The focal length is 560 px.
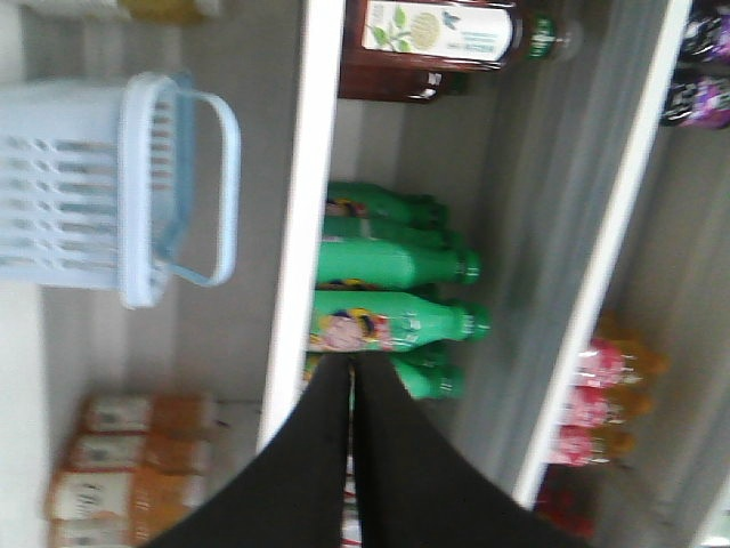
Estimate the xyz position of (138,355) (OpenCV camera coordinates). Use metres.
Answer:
(-0.347, 0.169, 0.930)

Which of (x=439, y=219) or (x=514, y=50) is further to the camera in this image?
(x=439, y=219)

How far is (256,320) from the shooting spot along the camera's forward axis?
940 millimetres

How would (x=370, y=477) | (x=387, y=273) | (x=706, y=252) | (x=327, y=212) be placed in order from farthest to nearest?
1. (x=706, y=252)
2. (x=327, y=212)
3. (x=387, y=273)
4. (x=370, y=477)

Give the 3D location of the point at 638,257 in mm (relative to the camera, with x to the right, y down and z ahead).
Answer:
(504, 9, 992)

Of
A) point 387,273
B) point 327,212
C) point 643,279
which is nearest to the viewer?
point 387,273

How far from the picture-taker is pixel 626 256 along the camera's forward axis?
99.1cm

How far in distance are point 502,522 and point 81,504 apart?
0.821 metres

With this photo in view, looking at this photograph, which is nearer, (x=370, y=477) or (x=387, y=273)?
(x=370, y=477)

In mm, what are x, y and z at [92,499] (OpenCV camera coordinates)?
(-334, 321, 739)

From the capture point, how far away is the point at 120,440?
0.829 m

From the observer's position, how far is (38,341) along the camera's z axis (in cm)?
67.8

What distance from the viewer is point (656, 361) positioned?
2.859 feet

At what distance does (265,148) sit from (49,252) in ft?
1.394

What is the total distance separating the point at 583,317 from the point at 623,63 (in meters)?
0.251

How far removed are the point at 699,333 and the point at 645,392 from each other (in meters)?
0.123

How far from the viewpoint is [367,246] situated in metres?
0.640

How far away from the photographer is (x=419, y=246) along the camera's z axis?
2.231 feet

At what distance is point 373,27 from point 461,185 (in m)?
0.411

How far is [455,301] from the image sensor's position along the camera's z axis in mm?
649

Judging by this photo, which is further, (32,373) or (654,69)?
(32,373)

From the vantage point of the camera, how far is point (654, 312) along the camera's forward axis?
3.165ft

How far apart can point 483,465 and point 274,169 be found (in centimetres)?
52.2
